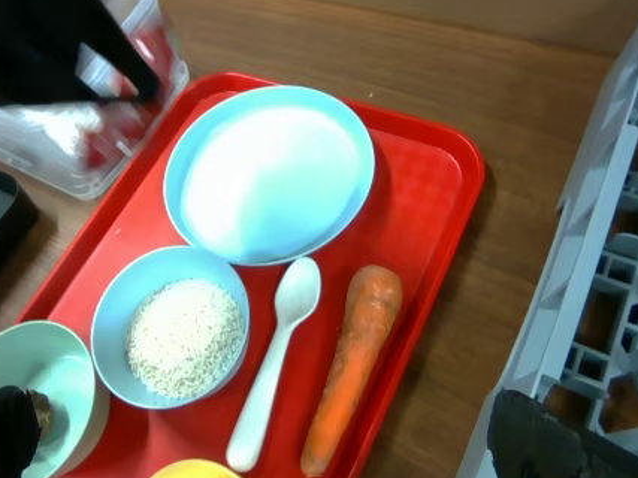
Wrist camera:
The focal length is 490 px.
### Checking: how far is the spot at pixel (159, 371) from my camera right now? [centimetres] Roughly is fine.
35 centimetres, roughly.

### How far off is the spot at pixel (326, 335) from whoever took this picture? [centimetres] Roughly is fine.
Maybe 36 centimetres.

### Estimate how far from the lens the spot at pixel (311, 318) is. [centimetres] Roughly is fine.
Depth: 37 centimetres.

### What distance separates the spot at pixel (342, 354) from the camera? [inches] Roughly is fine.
It's roughly 13 inches from the lens.

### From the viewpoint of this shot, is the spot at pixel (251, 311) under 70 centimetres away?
Yes

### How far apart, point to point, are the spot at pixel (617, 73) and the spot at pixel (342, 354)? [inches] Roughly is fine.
About 12 inches, straight-line.

